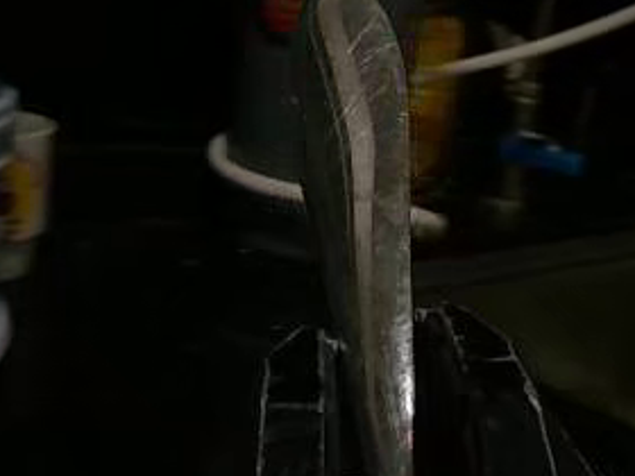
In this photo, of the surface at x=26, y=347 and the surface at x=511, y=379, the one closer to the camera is the surface at x=511, y=379.
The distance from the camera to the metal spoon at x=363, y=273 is 9.9cm.
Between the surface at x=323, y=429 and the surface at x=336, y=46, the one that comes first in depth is the surface at x=323, y=429.
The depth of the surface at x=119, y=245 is 56.5cm.
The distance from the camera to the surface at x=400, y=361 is 9.1cm.
